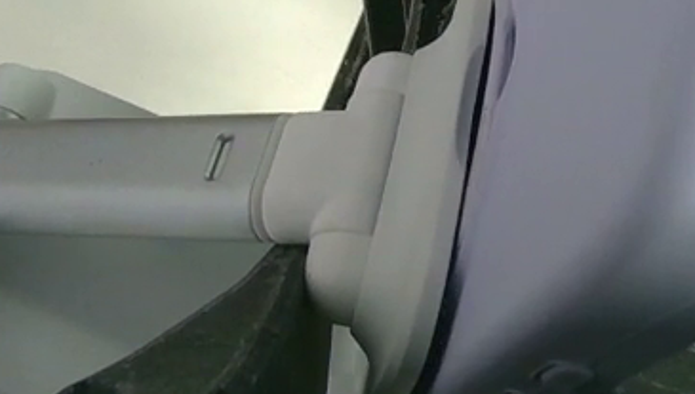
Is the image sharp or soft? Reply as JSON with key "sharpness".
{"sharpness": "soft"}

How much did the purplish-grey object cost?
I can't tell its price from the photo.

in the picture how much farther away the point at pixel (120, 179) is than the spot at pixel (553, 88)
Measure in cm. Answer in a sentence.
Relative to the camera, the point at pixel (120, 179) is deeper than the spot at pixel (553, 88) by 5.8cm.

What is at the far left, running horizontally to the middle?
A smooth grey tube or arm

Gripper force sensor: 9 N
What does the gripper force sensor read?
9 N

